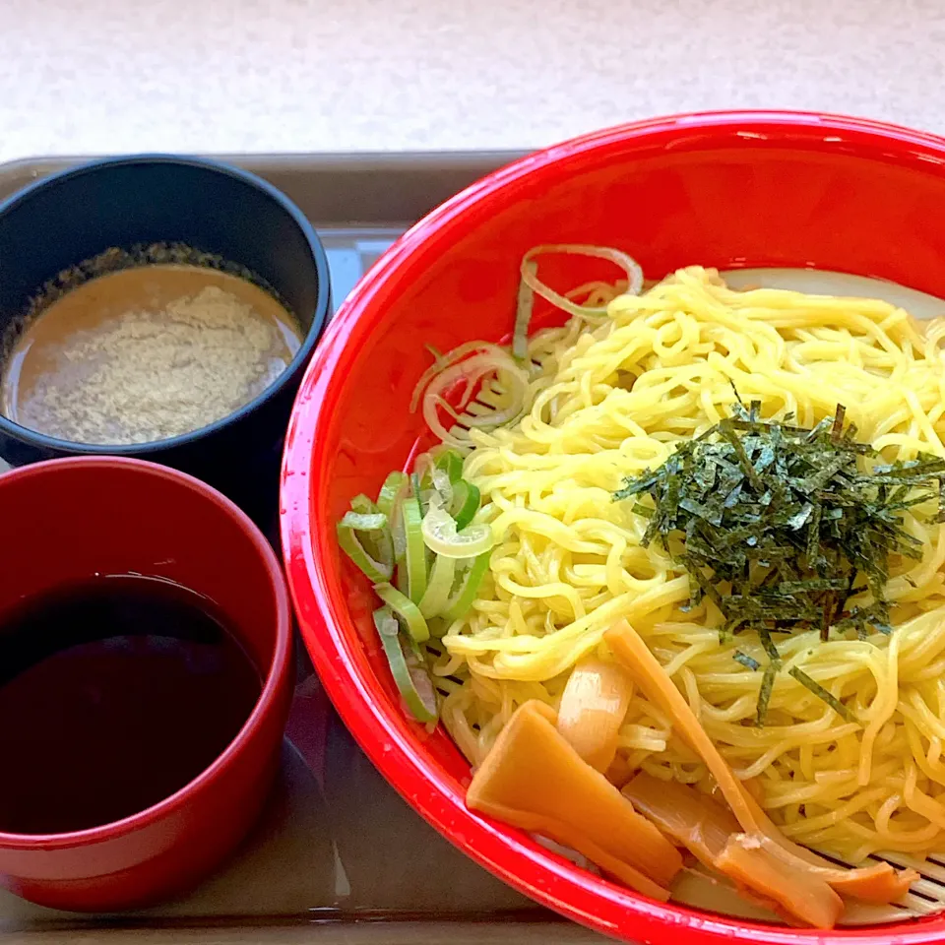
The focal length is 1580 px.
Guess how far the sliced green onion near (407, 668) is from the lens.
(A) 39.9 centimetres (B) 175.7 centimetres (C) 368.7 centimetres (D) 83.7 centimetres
A
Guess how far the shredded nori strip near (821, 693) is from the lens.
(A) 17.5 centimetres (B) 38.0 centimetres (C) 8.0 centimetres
B
